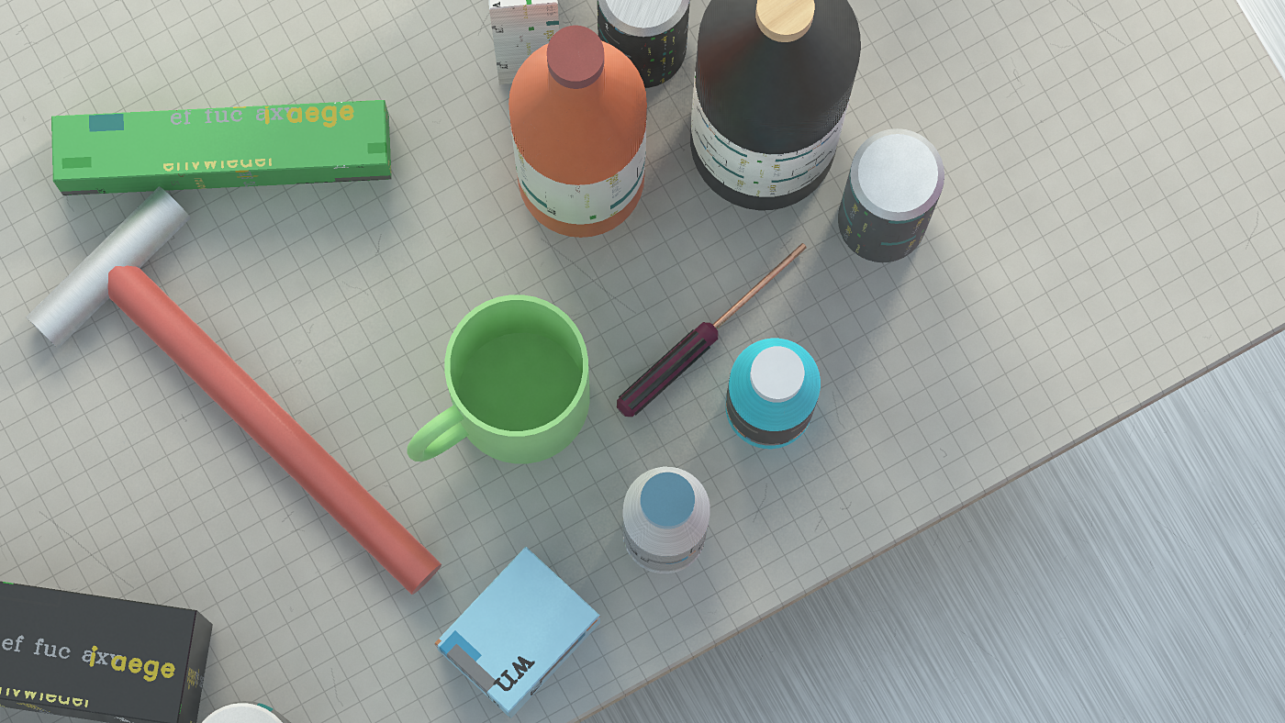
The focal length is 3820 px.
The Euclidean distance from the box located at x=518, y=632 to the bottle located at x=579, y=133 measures 0.3 meters.
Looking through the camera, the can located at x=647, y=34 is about 2.2 meters away.
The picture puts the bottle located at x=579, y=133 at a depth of 2.1 meters.
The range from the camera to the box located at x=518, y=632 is 2.2 meters.
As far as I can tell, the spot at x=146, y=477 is 2.3 meters from the camera.
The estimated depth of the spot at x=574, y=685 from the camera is 2.2 meters.
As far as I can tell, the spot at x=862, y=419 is 2.3 meters from the camera.
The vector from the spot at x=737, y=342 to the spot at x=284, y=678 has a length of 0.3 meters.
